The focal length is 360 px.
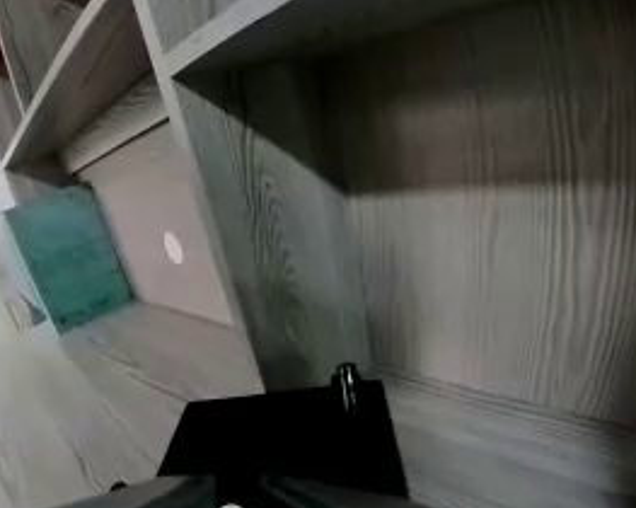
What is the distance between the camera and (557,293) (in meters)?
0.225

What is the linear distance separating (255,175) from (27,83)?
1.157 ft

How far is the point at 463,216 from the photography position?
0.248 metres

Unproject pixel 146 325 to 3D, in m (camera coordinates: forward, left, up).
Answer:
(0.532, 0.273, -0.112)

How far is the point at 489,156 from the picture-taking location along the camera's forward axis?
22.3 centimetres

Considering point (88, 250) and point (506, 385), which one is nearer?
point (506, 385)

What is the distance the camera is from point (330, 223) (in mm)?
280

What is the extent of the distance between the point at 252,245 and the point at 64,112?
13.40 inches

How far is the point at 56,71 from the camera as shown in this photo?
239 millimetres

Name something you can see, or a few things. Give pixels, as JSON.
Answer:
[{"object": "flat black square tray", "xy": [286, 439]}]

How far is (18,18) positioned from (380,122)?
1.439 ft

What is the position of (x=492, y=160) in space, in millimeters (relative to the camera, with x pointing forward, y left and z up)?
(224, -108, 58)

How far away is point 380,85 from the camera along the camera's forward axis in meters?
0.246

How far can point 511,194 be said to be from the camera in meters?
0.224

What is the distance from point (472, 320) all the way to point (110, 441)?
33.7 centimetres

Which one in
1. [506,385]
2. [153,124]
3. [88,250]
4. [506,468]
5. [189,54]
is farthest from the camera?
[88,250]

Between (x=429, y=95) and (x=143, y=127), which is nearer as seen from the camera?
(x=429, y=95)

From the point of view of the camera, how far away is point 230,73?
200mm
